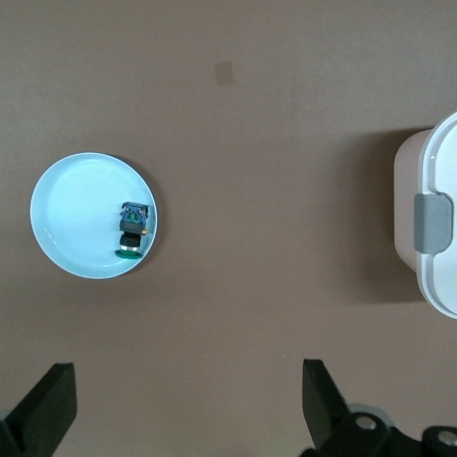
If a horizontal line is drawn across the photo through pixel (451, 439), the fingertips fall above it.
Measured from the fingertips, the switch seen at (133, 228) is 39.1 centimeters away.
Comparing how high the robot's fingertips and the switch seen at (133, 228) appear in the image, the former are lower.
